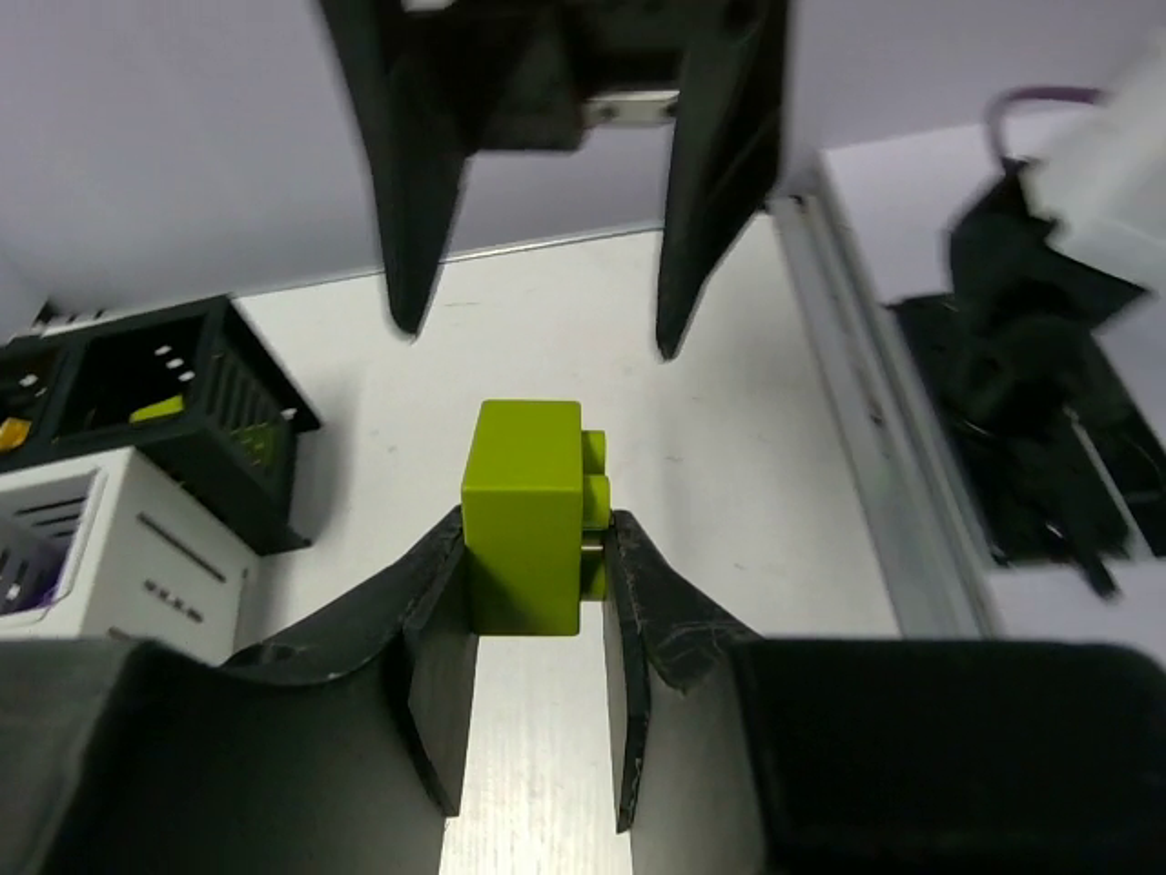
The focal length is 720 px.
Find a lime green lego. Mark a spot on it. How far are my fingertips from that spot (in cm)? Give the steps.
Where the fingertips would meet: pixel (543, 525), depth ≈ 14.9 cm
Lime green lego: pixel (536, 491), depth ≈ 11.4 cm
Forward = object depth − fingertip depth = 11.4 − 14.9 = -3.5 cm
Right of the fingertips ≈ 0.0 cm
Down from the fingertips ≈ -0.9 cm
Distance = √(forward² + right² + down²) = √((-3.5)² + 0.0² + (-0.9)²) = 3.6 cm
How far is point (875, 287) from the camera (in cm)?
51.1
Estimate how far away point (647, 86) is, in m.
0.218
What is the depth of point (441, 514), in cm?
46.6
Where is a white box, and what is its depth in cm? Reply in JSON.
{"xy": [139, 560], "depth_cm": 35.1}
